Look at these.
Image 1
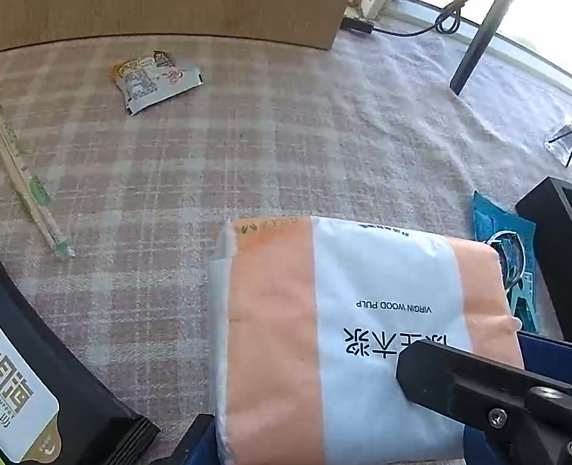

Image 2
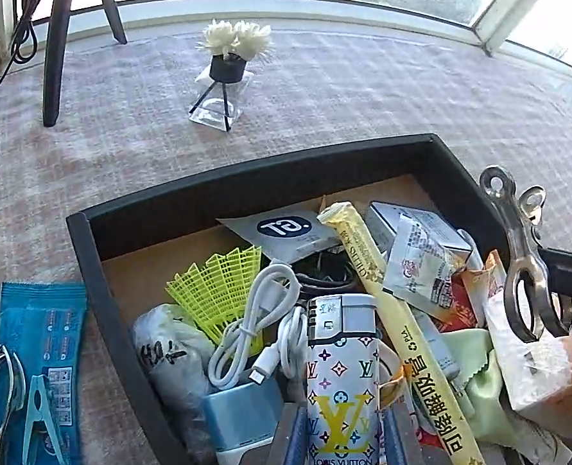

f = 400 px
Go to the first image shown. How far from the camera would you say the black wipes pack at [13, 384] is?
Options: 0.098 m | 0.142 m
0.142 m
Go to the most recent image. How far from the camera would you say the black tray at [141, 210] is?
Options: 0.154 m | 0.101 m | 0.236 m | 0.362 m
0.236 m
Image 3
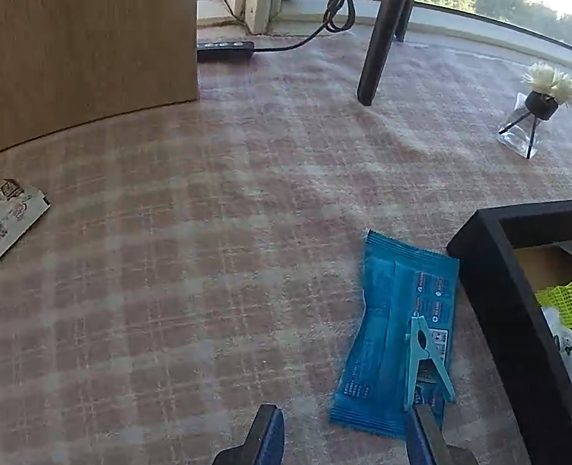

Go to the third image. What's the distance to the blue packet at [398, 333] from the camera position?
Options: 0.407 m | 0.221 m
0.221 m
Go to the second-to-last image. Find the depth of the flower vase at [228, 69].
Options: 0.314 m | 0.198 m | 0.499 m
0.314 m
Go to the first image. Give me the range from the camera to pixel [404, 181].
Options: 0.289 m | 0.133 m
0.289 m
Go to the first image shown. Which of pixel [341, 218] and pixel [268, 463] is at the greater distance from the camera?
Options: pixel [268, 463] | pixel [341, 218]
pixel [341, 218]
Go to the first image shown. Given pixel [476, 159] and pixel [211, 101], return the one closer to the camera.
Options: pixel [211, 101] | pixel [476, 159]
pixel [211, 101]
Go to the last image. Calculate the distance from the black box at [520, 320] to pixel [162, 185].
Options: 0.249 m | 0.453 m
0.249 m
